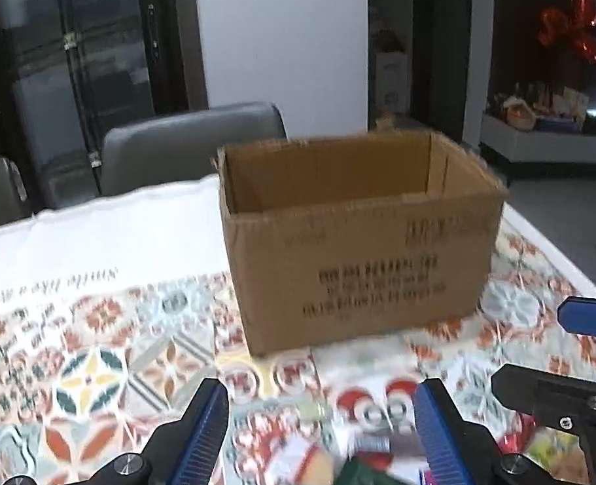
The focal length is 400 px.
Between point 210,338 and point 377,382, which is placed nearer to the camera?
point 377,382

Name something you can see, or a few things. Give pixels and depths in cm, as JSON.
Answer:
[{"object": "cardboard box", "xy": [359, 238], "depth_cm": 30.2}, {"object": "counter", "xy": [19, 246], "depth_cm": 59.6}]

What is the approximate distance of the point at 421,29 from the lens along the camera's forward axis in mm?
3069

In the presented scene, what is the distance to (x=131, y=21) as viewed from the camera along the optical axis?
1.23m

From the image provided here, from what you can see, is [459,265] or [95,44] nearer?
[459,265]

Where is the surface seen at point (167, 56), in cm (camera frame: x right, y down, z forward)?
(-48.3, -69.0, 131.9)

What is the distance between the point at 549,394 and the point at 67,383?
1.343ft

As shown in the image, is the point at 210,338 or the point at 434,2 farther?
the point at 434,2

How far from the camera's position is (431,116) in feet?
10.71

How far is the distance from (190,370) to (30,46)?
60.32 inches

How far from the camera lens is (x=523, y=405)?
12.1cm

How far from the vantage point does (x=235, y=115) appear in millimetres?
750

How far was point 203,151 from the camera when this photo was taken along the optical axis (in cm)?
74.5

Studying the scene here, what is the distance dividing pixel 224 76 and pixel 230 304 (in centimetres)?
112.5

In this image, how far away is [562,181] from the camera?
2.33 meters

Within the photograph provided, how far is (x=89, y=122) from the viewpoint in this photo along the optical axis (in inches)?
55.25

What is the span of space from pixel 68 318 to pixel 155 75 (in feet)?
3.90

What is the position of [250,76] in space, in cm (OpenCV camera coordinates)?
(-17.1, -59.3, 134.6)
